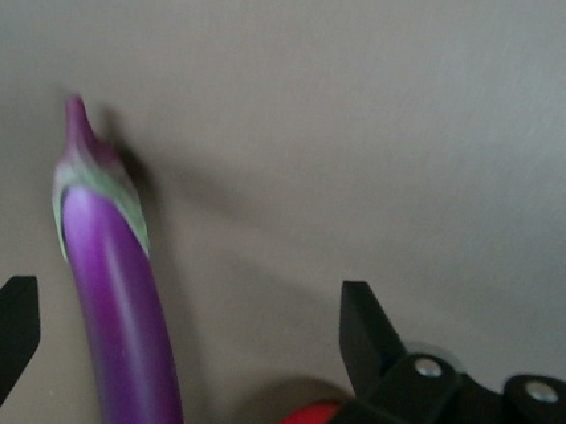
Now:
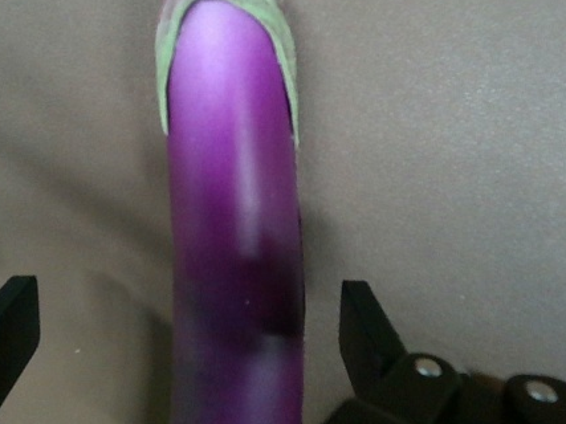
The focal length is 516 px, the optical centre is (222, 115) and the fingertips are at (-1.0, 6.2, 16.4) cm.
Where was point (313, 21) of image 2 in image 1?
[155, 169]
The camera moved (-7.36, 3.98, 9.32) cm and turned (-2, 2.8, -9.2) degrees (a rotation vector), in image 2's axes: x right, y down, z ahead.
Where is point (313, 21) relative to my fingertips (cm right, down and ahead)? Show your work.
Same point in image 1: (155, 169)
Lens distortion: small
Without the rotation = (155, 169) rotated by (2, -2.8, 9.2) degrees = (123, 138)
Shift in x = 123 - 313 = -190 px
Pixels from centre = 123 - 222 = -99 px
Depth = (focal length * move right - pixels from centre * move ahead) / shift = (516 * (-7.36) - (-99) * 9.32) / (-190) = (-3797.76 - (-922.68)) / (-190) = -2875.08 / (-190) = 15.1 cm
Right of the camera = (x - centre x) * depth / focal length = (313 - 222) * 15.1 / 516 = 2.7 cm
Down from the camera = (y - centre y) * depth / focal length = (21 - 115) * 15.1 / 516 = -2.8 cm
Offset = (right, down, depth) - fingertips = (2.7, -2.8, 15.1) - (-1.0, 6.2, 16.4) = (3.7, -9.0, -1.3) cm
Between the fingers? no
